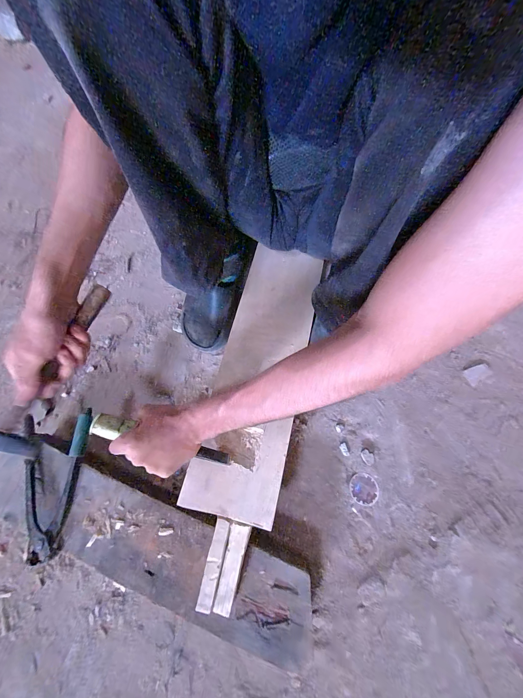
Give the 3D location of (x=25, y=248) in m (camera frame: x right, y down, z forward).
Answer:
(-0.593, -0.253, 0.706)

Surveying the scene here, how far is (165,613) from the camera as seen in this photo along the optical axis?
444 millimetres

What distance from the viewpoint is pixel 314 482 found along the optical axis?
1.756 feet

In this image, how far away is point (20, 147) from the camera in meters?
0.855

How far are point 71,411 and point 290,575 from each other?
1.612 feet

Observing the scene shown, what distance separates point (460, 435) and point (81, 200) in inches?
30.19

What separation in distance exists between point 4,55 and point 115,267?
1.013m

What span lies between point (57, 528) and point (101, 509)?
0.062 metres

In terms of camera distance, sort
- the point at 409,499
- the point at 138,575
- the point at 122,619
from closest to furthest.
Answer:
1. the point at 138,575
2. the point at 122,619
3. the point at 409,499

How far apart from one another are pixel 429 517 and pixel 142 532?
49.2 centimetres

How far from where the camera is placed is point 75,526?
1.374ft

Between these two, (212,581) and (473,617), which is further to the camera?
(473,617)

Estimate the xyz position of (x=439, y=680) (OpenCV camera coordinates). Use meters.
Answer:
(0.266, 0.497, 0.420)

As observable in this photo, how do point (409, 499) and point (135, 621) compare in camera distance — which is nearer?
point (135, 621)

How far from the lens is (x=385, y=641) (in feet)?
1.430

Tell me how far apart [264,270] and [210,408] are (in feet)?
1.018

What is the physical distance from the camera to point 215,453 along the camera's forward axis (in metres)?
0.417

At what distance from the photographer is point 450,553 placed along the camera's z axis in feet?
1.583

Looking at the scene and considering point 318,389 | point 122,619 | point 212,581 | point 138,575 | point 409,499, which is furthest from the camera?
point 409,499

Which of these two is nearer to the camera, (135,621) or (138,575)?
(138,575)

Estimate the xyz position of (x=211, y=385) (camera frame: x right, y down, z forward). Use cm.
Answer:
(-10.3, 7.6, 58.4)

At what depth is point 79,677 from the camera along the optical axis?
0.419 m

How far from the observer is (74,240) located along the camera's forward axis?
0.351m
